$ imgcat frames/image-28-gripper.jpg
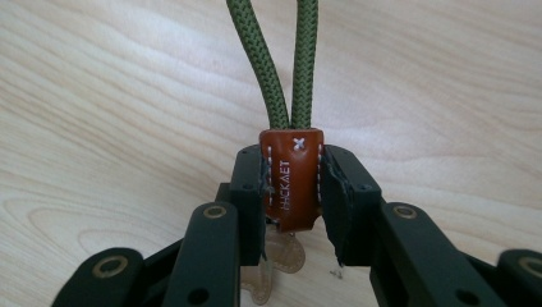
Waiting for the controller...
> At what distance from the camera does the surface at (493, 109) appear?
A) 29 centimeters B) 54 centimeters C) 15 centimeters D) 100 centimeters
C
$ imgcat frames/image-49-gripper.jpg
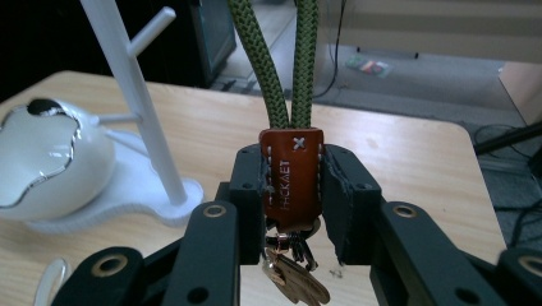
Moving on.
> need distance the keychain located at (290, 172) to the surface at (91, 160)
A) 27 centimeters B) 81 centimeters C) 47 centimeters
A
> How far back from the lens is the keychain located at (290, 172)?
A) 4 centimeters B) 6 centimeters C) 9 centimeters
C
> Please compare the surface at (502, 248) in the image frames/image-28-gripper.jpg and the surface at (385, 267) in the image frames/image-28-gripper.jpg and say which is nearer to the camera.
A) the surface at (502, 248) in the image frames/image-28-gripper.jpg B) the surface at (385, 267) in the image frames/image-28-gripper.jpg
B
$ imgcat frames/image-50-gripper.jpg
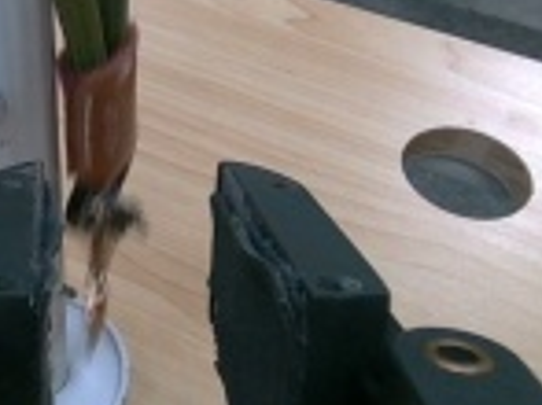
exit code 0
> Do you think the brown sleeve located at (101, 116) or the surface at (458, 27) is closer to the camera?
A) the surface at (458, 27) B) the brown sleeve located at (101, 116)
B
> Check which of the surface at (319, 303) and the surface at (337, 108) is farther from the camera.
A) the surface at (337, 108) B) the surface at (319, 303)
A
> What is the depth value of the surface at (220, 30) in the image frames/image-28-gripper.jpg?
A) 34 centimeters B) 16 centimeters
B
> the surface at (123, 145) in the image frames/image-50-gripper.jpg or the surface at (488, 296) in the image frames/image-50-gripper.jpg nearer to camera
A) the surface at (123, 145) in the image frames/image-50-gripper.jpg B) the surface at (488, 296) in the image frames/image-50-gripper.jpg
A
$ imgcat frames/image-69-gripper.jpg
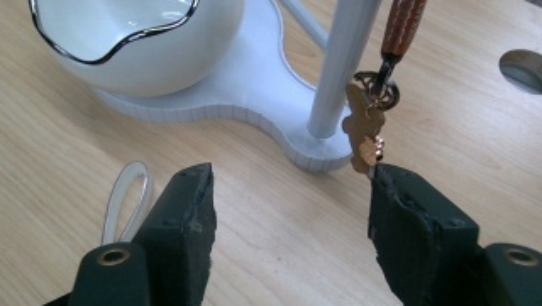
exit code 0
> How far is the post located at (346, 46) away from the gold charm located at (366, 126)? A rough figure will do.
4 centimeters
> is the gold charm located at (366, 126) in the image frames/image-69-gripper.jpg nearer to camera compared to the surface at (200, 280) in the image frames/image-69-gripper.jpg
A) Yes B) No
B
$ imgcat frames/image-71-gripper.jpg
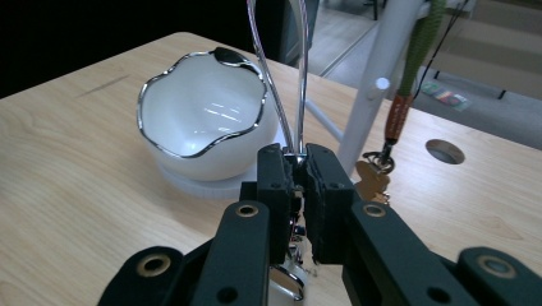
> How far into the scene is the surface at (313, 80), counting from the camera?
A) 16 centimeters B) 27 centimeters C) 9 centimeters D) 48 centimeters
D
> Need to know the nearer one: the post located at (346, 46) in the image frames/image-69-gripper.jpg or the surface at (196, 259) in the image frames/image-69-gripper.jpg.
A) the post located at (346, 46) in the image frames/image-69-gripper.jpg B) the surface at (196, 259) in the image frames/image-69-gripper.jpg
B
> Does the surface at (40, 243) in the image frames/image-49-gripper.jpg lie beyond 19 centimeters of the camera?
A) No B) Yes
B
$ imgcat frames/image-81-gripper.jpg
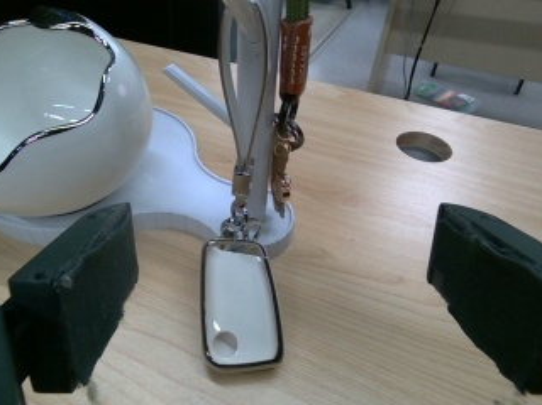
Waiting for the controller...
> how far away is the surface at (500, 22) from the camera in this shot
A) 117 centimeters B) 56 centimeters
A
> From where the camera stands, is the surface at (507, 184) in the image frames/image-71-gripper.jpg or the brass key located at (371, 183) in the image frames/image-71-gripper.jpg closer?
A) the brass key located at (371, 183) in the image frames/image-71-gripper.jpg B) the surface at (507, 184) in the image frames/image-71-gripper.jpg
A
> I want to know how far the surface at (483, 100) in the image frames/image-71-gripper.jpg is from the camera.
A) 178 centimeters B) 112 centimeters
A
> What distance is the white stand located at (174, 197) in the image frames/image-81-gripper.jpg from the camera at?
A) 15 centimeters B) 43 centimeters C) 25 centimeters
C
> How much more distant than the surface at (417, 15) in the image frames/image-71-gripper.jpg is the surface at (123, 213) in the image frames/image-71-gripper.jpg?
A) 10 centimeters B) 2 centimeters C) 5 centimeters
A
